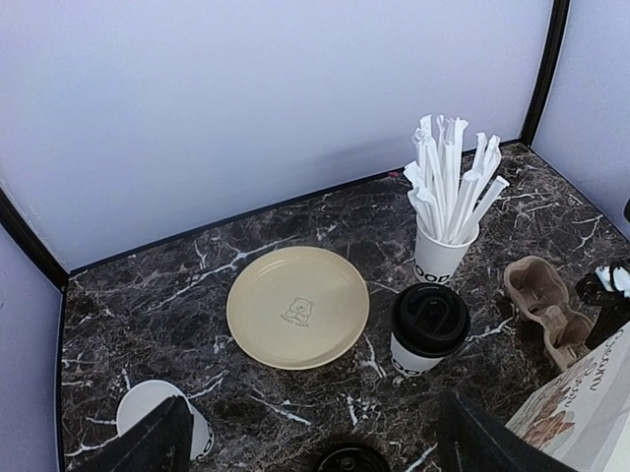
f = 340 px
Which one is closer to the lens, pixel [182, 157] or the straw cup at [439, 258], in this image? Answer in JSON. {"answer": "straw cup at [439, 258]"}
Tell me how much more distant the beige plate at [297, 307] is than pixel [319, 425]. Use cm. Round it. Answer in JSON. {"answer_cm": 11}
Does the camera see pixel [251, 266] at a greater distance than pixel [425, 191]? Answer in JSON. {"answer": true}
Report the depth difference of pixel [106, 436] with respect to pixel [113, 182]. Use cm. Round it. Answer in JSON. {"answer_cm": -15}
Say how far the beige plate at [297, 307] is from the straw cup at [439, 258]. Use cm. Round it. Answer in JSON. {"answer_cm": 21}
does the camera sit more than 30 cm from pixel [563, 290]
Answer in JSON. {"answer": true}
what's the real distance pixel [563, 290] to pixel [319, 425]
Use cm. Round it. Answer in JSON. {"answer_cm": 40}
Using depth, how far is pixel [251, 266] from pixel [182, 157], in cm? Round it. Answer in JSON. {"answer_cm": 22}
